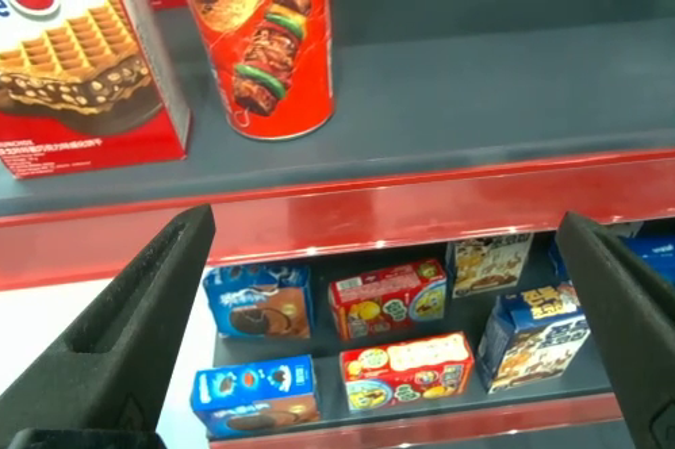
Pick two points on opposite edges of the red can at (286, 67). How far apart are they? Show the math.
Actual size: about 6.4 cm
Edges: (213, 70), (330, 66)
Size in the image = sqrt((330 - 213)^2 + (70 - 66)^2) = 117 px
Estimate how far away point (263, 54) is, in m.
0.22
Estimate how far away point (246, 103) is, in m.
0.24
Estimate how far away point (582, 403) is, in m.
0.58
